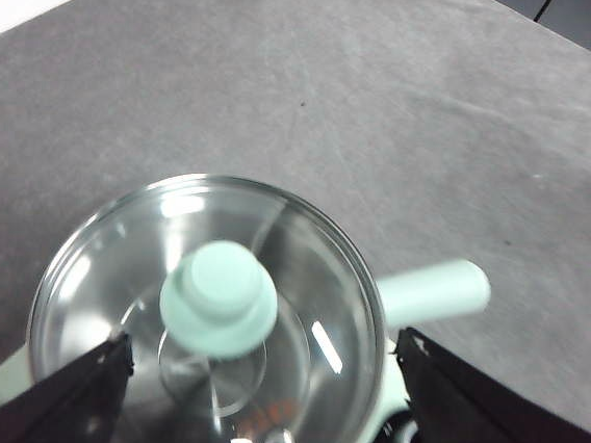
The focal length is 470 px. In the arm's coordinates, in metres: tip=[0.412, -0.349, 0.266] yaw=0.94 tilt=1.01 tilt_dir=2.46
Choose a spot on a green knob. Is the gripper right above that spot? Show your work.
Green knob: pixel (219, 298)
Going straight down, the gripper lands at: (251, 439)
Offset right in the image ≈ -0.016 m
Offset up in the image ≈ 0.038 m
Image right, in the arm's axes = (cos(yaw), sin(yaw)) = (cos(0.94), sin(0.94)) = (0.590, 0.808)
Image up, in the arm's axes = (-sin(yaw), cos(yaw)) = (-0.808, 0.590)
Move = offset right · image right + offset up · image up = -0.016 · (0.590, 0.808) + 0.038 · (-0.808, 0.590) = (-0.040, 0.009) m
Goal = tip + move = (0.412, -0.349) + (-0.040, 0.009) = (0.372, -0.340) m
Length of the move = √((-0.040)² + 0.009²) = 0.041 m
Lined up (within 0.02 m)? 0.041 ≥ 0.02, so no
